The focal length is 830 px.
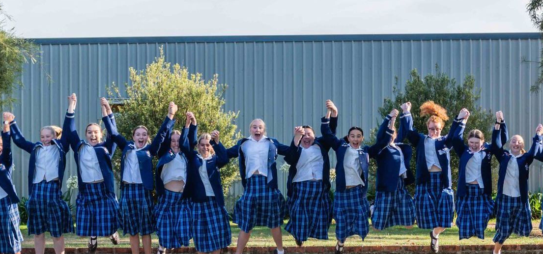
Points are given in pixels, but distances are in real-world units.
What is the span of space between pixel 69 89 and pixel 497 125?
47.7 feet

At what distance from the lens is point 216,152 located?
10.0 m

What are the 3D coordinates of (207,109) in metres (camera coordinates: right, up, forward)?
(-1.44, 0.38, 18.74)

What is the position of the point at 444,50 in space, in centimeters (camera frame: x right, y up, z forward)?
(448, 198, 2151)

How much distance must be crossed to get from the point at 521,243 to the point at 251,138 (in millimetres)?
4528

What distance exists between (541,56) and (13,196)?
15.4 metres

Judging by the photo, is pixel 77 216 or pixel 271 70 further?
pixel 271 70

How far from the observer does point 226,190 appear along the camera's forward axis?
2040cm

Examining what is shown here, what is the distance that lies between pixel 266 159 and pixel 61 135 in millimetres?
2530

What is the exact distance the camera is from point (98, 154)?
1012cm

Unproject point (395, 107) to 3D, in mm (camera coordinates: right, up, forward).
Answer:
(2786, 440, 18613)

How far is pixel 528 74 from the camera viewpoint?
2156 cm

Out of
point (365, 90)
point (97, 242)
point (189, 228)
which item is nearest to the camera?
point (189, 228)

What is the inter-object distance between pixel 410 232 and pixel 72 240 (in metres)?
5.87

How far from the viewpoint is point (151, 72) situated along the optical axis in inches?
759

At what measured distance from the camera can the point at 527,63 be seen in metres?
21.5

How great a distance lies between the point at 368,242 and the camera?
12538 mm

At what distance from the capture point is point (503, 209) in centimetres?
1026

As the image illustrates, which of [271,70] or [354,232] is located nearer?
[354,232]

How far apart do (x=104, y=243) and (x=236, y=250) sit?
11.1 feet

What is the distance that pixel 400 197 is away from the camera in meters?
10.4

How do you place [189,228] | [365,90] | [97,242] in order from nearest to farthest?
[189,228], [97,242], [365,90]

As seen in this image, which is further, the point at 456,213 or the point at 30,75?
the point at 30,75
